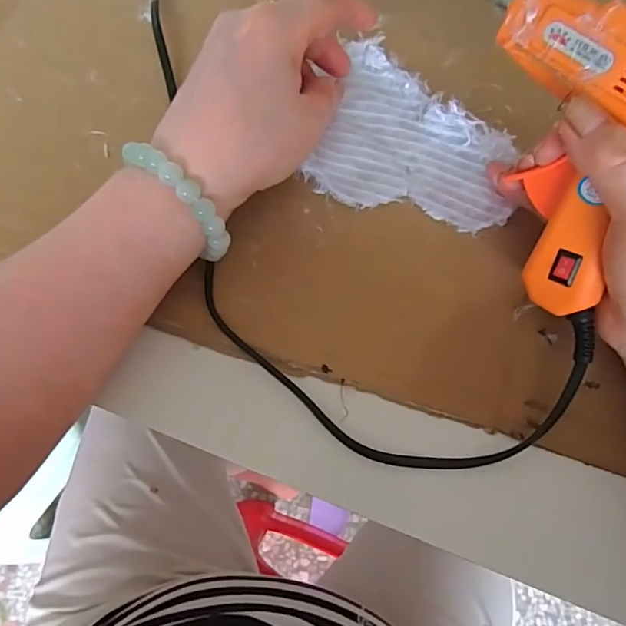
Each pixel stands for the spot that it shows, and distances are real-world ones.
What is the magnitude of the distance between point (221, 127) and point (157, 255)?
0.061m

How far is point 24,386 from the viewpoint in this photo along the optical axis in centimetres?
20.8

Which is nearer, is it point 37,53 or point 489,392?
point 489,392

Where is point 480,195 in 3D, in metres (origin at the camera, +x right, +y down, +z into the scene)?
(0.094, -0.066, 0.280)

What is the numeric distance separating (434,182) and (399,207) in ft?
0.086

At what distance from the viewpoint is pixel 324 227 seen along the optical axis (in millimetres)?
274

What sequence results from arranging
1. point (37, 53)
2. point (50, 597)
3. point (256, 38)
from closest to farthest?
point (256, 38)
point (37, 53)
point (50, 597)

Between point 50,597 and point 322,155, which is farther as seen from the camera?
point 50,597

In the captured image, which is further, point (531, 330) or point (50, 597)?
point (50, 597)

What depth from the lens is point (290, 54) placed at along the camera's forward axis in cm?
22.3

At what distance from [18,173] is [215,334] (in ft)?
0.484

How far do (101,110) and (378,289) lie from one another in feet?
0.628

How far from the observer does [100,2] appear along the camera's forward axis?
32.1 centimetres

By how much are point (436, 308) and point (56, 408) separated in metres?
0.184

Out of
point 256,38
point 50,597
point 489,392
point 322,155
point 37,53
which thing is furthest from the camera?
point 50,597

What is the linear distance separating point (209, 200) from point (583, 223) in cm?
16.3

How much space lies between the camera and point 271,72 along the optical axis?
21.9 centimetres

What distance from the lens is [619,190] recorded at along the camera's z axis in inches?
7.43

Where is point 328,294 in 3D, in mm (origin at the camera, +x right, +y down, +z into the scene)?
(8, -10, 265)

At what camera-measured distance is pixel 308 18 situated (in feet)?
0.741

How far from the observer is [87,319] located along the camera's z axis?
0.215 m

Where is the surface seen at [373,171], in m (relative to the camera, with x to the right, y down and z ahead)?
(0.034, -0.079, 0.281)

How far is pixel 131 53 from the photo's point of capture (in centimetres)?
30.9
